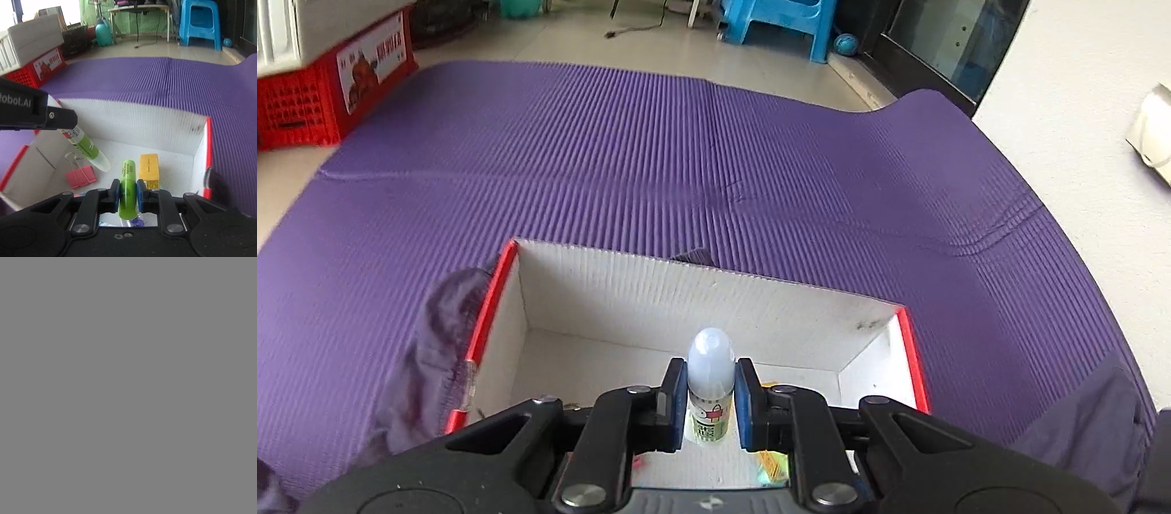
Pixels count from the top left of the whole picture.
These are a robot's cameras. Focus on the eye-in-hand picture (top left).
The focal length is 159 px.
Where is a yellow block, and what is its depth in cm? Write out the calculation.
Pixel: (148, 166)
Edges: (139, 171), (159, 171)
Apparent size = 159 - 139 = 20 px
Real size ≈ 3.1 cm
Depth = focal length × real size / apparent size = 159 × 3.1 / 20 = 24.6 cm
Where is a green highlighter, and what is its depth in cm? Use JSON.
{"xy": [127, 187], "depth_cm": 12.4}
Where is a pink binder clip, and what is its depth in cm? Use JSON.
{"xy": [81, 176], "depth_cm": 27.8}
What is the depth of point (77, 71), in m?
0.748
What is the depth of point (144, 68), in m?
0.664
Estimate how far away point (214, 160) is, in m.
0.306
